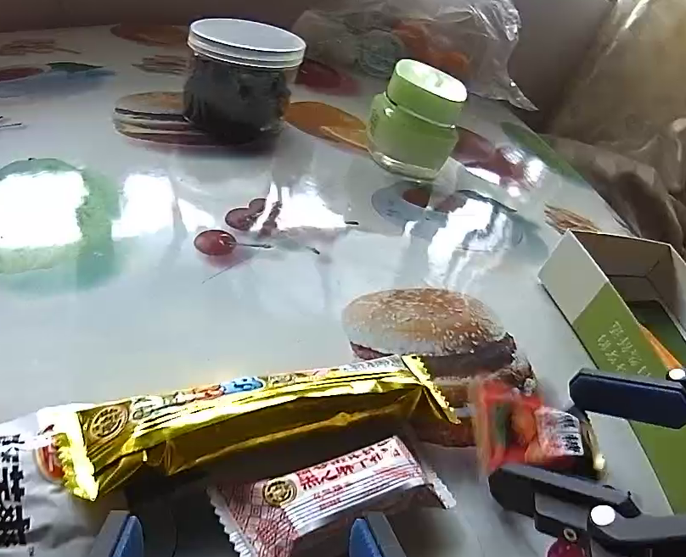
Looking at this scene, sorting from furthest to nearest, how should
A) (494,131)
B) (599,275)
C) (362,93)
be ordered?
(494,131), (362,93), (599,275)

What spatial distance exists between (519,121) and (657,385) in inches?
16.60

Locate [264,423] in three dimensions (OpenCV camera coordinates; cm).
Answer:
(-2.3, 4.2, 14.6)

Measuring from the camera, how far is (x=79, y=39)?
38.8 centimetres

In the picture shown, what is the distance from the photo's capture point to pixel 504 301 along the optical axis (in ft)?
0.881

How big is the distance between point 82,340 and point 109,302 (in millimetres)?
21

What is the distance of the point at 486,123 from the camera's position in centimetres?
48.1

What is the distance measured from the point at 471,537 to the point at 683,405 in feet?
0.327

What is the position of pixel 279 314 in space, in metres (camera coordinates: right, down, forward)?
(-0.025, 0.014, 0.207)

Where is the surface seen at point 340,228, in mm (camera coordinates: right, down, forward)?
(-1, -25, 265)

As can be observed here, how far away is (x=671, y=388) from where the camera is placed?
0.172m

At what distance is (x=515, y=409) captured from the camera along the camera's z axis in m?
0.192

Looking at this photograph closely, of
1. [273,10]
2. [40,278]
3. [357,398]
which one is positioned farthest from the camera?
[273,10]

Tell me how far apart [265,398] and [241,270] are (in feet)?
0.280

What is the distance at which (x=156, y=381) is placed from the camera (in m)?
0.166

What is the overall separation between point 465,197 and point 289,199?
13.1 centimetres

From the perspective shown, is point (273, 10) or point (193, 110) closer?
point (193, 110)

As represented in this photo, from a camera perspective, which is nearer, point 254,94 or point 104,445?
point 104,445

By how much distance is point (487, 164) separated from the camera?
0.404 meters

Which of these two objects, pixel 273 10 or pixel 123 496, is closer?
pixel 123 496

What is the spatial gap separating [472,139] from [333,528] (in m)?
0.376

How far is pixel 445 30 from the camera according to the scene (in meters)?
0.461

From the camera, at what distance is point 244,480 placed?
0.138 meters
